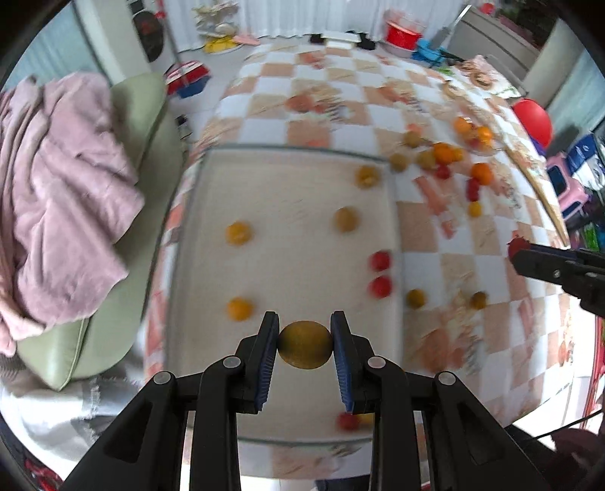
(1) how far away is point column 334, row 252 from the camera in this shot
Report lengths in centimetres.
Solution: roughly 24 cm
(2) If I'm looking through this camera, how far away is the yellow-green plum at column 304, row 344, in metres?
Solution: roughly 0.10 m
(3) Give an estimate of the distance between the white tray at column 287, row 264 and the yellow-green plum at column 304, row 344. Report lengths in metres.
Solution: roughly 0.13 m
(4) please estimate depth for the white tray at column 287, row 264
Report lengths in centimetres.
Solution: roughly 23 cm
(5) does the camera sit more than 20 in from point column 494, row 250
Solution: no
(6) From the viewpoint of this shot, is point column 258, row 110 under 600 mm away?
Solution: yes
